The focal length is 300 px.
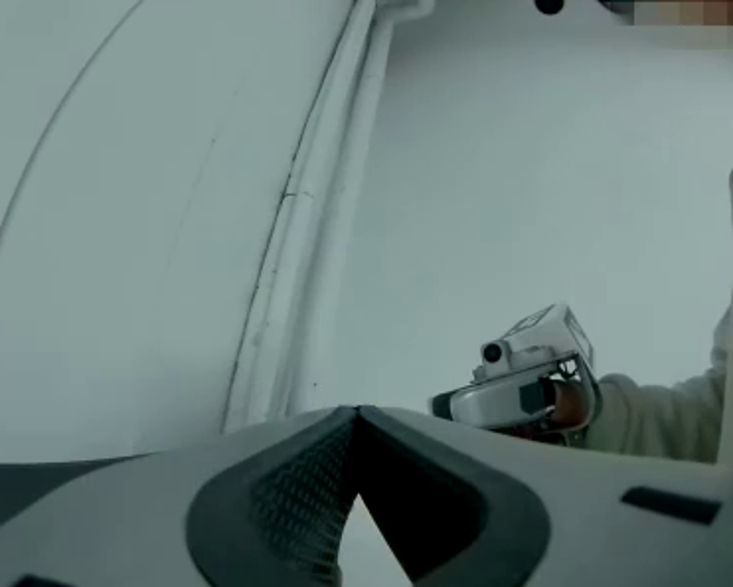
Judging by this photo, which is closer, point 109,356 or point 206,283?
point 109,356

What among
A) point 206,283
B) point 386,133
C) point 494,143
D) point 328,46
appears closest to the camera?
point 206,283

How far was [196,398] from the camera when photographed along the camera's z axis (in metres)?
0.577

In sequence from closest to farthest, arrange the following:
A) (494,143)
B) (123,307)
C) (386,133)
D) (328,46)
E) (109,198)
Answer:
(109,198) < (123,307) < (328,46) < (494,143) < (386,133)

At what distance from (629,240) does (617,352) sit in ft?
1.303

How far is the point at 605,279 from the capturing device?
0.850 meters

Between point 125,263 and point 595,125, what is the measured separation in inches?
63.24

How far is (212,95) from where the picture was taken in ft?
1.631

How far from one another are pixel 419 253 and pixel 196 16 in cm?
90.9

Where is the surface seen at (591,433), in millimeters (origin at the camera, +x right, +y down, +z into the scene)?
(200, 129, 222)

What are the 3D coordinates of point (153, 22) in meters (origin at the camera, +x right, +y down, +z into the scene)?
(-0.376, -0.470, 0.328)

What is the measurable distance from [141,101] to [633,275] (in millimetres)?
1394

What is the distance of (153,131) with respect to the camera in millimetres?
403

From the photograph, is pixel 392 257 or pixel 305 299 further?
pixel 392 257

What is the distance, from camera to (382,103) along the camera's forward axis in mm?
1236

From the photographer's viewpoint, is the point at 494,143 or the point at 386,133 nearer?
the point at 494,143

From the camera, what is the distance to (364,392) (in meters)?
0.941

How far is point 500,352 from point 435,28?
189.4 centimetres

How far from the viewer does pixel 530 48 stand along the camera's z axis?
112.5 cm

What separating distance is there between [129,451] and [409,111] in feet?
4.878

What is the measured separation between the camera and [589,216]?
0.904 meters

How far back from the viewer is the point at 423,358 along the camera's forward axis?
3.044 ft

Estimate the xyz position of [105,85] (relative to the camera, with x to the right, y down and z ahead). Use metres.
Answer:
(-0.405, -0.313, 0.302)
